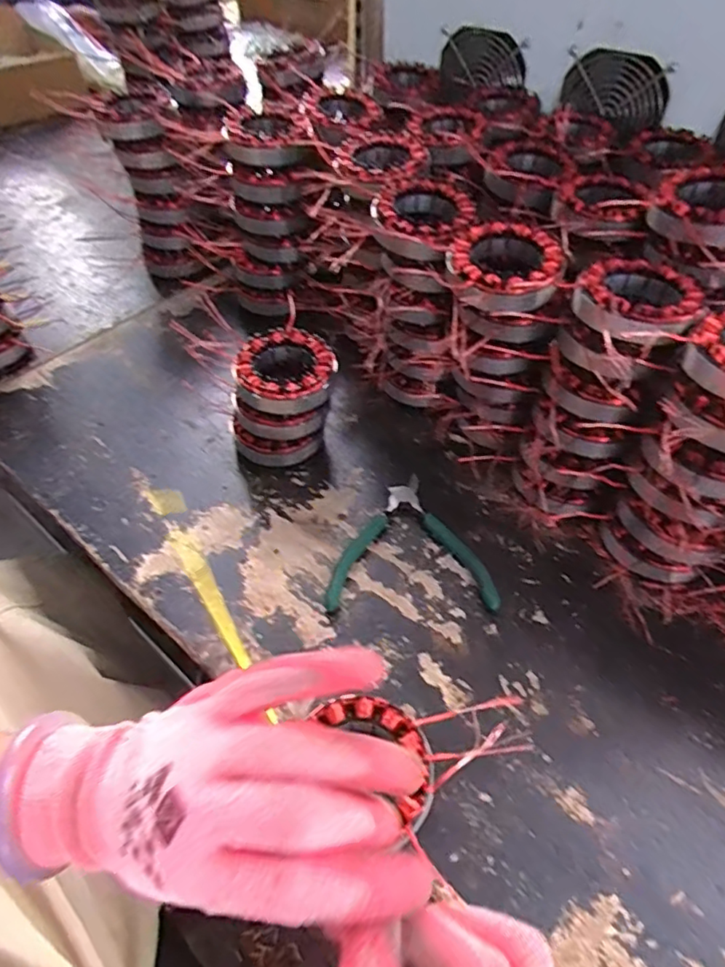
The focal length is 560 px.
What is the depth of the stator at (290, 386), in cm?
50.5
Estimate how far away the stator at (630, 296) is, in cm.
40.7
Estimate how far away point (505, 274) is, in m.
0.426
